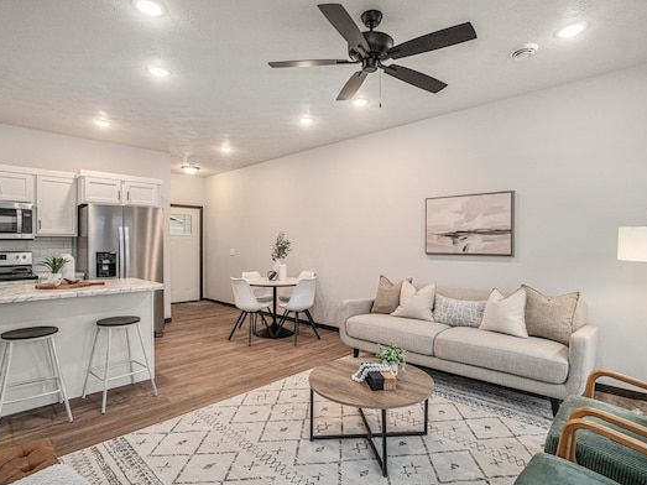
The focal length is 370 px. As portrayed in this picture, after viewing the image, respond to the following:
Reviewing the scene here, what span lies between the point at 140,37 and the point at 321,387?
279cm

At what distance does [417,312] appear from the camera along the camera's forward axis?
400 centimetres

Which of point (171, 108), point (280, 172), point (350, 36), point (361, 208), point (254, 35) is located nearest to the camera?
point (350, 36)

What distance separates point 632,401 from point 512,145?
2552 millimetres

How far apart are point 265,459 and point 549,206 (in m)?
3.35

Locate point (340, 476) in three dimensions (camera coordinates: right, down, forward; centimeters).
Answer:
(10, 137, 216)

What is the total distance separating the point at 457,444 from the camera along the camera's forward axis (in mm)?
2485

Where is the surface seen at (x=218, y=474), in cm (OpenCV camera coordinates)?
(-62, 138, 220)

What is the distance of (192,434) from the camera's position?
263 cm

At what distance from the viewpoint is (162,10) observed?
94.2 inches

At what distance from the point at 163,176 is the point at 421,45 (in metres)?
5.05

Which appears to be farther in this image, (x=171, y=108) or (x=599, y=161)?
(x=171, y=108)

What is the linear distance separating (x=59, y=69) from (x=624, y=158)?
495 cm

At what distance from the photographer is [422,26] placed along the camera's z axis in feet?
8.44

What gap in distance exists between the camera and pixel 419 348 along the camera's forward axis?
11.7ft

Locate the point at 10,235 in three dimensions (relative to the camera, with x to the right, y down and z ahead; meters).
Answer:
(-3.75, -0.08, 4.50)

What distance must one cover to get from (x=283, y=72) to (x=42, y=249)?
4.17 meters

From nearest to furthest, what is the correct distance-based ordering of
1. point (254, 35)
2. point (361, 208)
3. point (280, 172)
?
point (254, 35) < point (361, 208) < point (280, 172)

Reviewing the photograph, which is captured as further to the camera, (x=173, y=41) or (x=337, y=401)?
(x=173, y=41)

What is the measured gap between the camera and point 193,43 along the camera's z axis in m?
2.79

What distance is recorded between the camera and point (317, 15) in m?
2.45

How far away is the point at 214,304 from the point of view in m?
7.81

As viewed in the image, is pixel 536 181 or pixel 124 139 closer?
pixel 536 181
